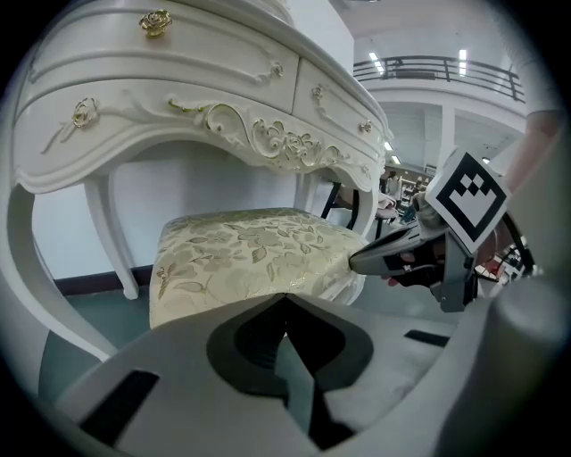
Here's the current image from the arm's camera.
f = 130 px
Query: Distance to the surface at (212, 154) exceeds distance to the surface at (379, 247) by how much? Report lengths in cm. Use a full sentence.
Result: The surface at (212, 154) is more remote from the camera than the surface at (379, 247) by 30.6 cm.
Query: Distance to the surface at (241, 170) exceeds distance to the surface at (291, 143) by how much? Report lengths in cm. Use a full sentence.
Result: The surface at (241, 170) is more remote from the camera than the surface at (291, 143) by 37.6 cm.
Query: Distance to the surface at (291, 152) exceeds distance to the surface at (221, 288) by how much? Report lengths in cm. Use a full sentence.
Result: The surface at (291, 152) is more remote from the camera than the surface at (221, 288) by 7.7 cm.
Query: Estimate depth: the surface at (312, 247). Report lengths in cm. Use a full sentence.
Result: From where the picture was taken, the surface at (312, 247) is about 17.4 cm away.
